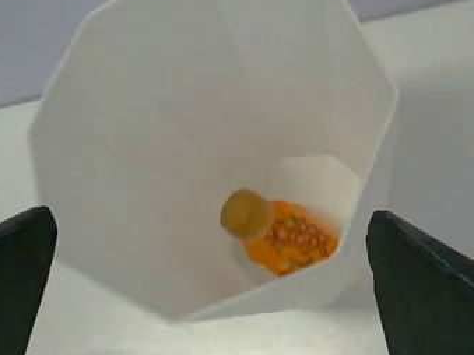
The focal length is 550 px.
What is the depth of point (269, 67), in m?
0.42
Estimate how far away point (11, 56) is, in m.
0.65
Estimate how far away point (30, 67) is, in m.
0.67
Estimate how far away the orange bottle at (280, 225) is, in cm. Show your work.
Physical span ≈ 6.6 cm
Edge pixels: (257, 263), (293, 205)
Span in pixels = sqrt((293 - 257)^2 + (263 - 205)^2) = 68 px
Depth = focal length * physical span / span in pixels = 550 * 6.6 / 68 = 53.4 cm
